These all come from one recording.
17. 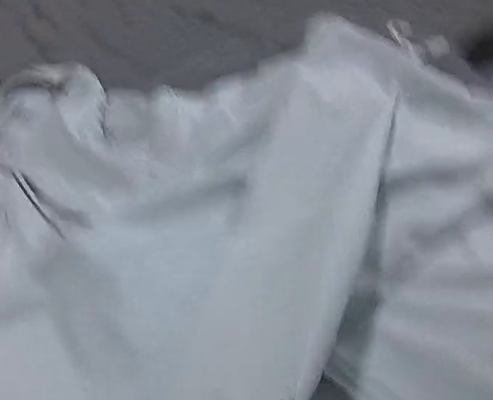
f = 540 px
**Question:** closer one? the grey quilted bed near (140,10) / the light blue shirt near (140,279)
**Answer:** The light blue shirt is the nearer one.

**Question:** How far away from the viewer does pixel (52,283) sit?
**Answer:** Roughly 0.281 m.

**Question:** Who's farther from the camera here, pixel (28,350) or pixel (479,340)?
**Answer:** Pixel (28,350) is the farther one.

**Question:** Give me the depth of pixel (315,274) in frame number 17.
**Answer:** It's about 0.260 m away.

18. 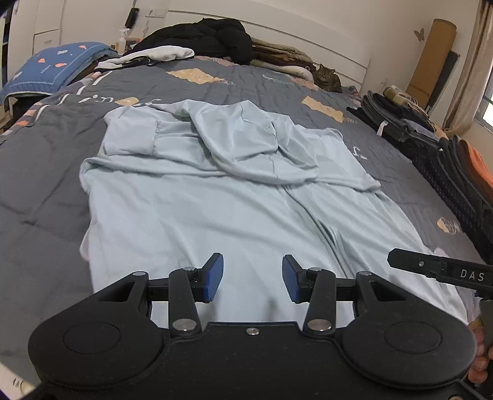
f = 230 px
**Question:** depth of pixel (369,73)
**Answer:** Looks like 1.691 m.

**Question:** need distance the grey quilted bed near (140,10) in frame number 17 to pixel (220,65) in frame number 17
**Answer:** About 0.234 m apart.

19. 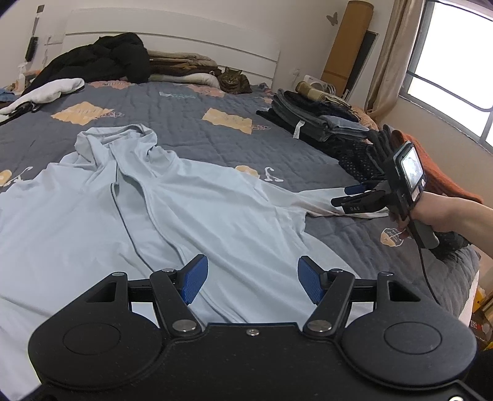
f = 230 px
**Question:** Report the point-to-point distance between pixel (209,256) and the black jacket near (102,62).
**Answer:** Best guess: 1.280 m.

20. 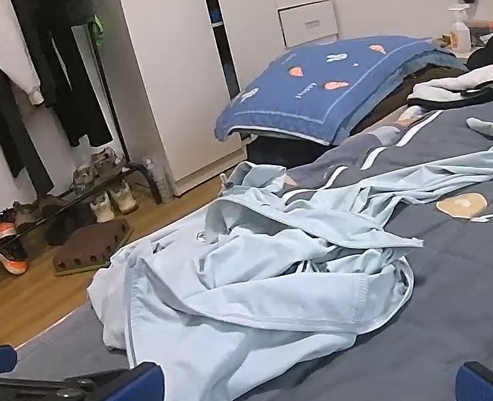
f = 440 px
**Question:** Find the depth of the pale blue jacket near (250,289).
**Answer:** About 0.329 m.

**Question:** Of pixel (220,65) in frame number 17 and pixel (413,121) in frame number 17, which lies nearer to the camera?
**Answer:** pixel (413,121) in frame number 17

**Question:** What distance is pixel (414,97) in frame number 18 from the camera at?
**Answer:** 1.626 m or so.

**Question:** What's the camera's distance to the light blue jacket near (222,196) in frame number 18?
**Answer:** 0.278 m or so.

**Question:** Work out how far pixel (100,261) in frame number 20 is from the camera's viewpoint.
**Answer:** Depth: 1.562 m.

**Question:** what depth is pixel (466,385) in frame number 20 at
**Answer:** 0.105 m, roughly.

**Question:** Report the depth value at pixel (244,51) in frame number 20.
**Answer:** The depth is 1.962 m.

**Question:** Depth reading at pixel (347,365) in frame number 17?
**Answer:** 0.222 m, roughly.

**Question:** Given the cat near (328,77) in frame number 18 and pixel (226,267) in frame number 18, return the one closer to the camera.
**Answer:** The nearer one is pixel (226,267) in frame number 18.

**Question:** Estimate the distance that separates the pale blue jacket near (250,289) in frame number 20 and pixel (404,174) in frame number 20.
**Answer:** Estimated: 0.295 m.

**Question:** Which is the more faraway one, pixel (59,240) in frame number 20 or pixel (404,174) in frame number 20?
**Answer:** The farther one is pixel (59,240) in frame number 20.

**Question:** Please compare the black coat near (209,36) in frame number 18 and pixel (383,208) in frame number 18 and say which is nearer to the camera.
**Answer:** The nearer one is pixel (383,208) in frame number 18.

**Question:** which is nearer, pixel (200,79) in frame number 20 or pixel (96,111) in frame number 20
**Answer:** Closer: pixel (96,111) in frame number 20

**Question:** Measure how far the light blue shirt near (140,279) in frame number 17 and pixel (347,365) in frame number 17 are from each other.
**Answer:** I get 0.116 m.

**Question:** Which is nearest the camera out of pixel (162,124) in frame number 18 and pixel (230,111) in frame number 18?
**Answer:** Pixel (162,124) in frame number 18 is closest.

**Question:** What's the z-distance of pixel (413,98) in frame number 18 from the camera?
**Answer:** I'd say 1.594 m.

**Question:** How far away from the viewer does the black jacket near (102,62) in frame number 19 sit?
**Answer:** Roughly 0.875 m.

